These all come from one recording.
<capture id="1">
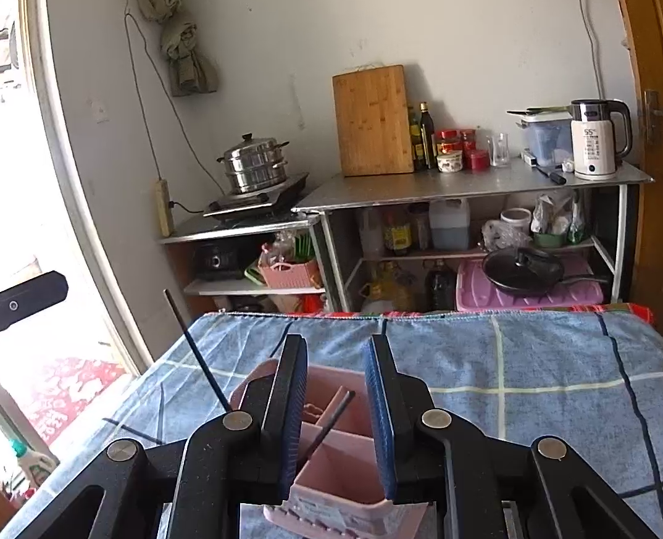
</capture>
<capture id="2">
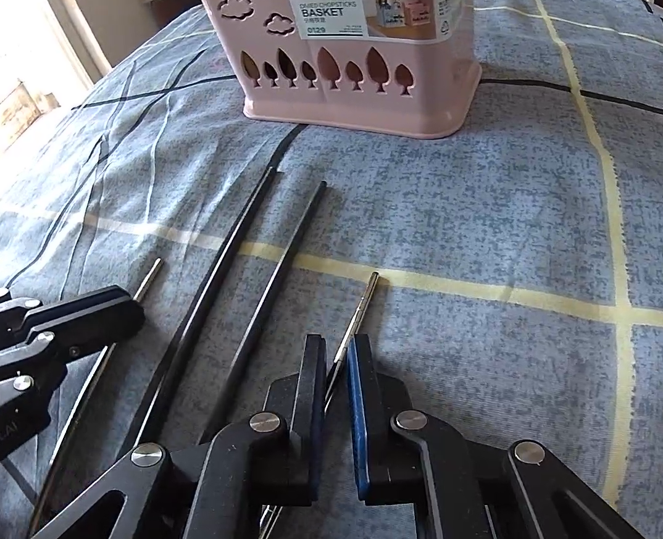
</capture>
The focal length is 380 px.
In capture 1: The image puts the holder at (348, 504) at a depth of 0.21 metres.
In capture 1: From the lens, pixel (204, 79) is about 1.54 metres away.
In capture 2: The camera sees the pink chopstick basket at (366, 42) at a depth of 0.15 metres.
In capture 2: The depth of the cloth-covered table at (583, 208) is 0.13 metres.
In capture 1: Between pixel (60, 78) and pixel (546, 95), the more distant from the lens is pixel (546, 95).
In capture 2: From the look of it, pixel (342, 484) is 0.10 metres from the camera.
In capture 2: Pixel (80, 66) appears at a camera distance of 1.00 metres.
